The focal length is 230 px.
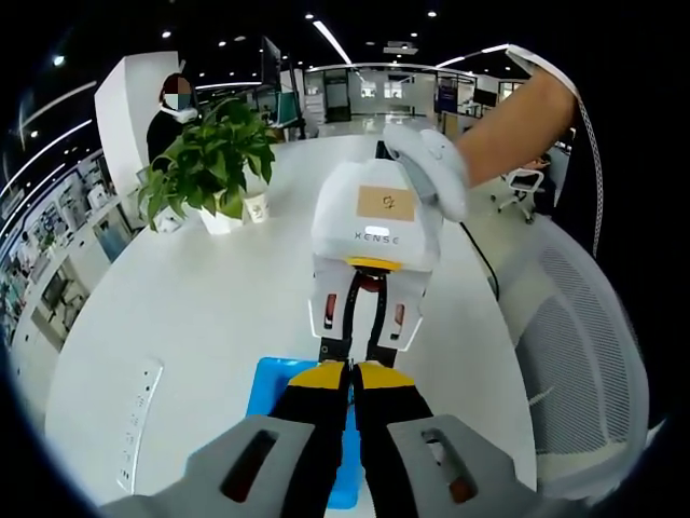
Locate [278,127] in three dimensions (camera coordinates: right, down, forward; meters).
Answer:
(-0.497, -0.931, 1.356)

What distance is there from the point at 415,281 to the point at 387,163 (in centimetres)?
8.3

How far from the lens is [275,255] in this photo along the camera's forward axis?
1.538 ft

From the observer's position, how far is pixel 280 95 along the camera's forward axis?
1.208m

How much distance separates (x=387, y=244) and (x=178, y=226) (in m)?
0.822

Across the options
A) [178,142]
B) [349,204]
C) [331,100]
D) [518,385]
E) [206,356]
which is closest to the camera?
[349,204]

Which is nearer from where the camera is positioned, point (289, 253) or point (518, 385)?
point (518, 385)

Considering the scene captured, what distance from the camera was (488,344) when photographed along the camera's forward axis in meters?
0.275

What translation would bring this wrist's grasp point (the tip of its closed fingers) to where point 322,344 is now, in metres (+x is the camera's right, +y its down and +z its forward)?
(-0.023, 0.005, 0.047)

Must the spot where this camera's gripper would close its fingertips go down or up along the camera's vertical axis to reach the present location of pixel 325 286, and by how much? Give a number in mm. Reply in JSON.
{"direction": "up", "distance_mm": 39}

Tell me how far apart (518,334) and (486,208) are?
83.99 inches

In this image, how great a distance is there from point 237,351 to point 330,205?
0.301 meters

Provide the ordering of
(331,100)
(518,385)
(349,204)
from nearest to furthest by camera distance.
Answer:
1. (349,204)
2. (518,385)
3. (331,100)

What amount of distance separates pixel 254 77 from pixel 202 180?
5651 millimetres

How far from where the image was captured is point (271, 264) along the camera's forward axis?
44.5cm

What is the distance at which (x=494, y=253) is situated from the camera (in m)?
1.487

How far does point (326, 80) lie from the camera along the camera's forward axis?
422.6cm

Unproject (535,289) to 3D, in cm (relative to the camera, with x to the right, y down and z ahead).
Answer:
(30.9, 4.9, 28.3)

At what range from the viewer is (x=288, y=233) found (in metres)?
0.528

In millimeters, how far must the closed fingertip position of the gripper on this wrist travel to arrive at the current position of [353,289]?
61

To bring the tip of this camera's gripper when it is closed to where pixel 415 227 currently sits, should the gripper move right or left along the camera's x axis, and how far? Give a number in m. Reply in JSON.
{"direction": "right", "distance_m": 0.025}

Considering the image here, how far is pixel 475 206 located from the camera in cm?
202.3

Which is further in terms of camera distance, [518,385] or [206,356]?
[206,356]

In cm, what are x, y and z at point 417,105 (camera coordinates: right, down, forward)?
(165.2, -373.5, 439.1)

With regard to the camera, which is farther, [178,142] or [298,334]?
[178,142]

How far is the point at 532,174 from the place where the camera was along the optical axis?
1.439 metres

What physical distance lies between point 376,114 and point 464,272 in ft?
18.510
